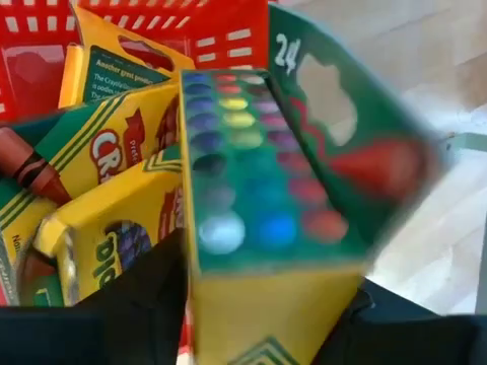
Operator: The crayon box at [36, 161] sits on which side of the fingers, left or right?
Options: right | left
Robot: left
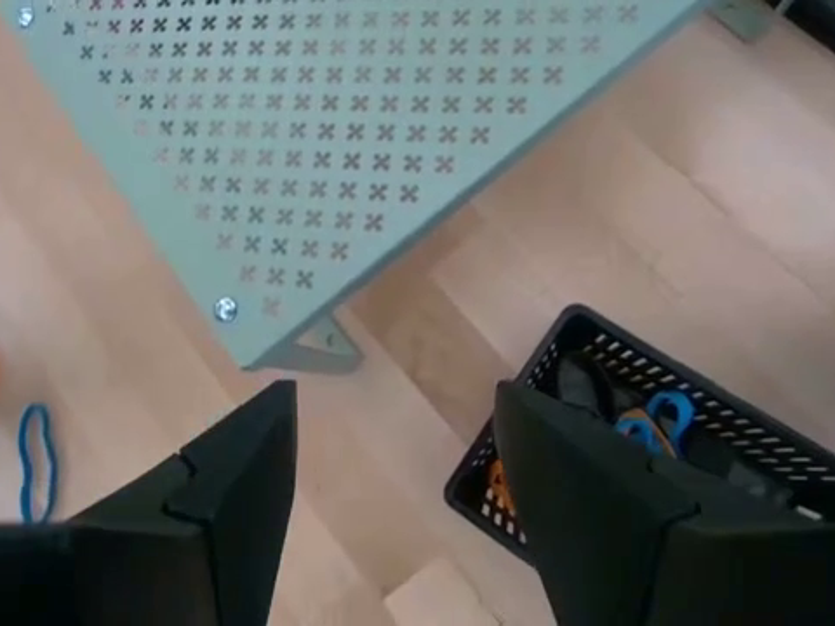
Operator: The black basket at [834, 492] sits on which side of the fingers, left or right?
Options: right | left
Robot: right
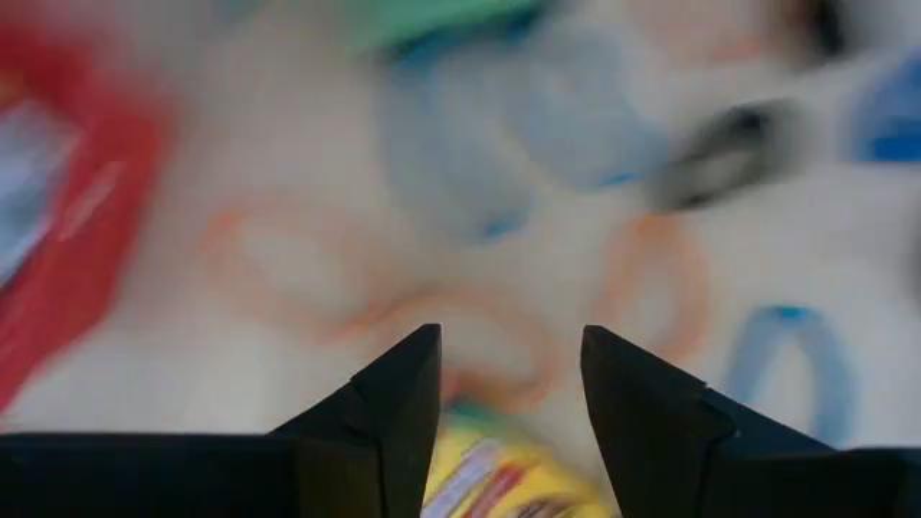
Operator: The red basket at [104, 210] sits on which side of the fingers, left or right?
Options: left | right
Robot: left
